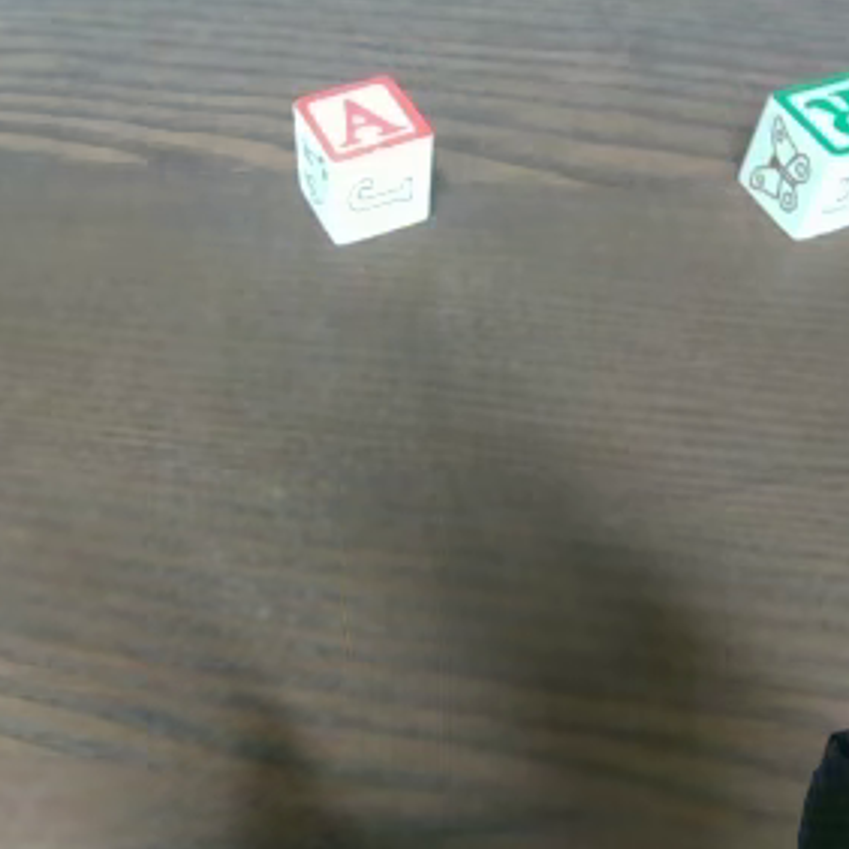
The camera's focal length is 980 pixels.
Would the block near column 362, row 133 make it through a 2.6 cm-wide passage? No
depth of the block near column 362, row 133 Around 0.259 m.
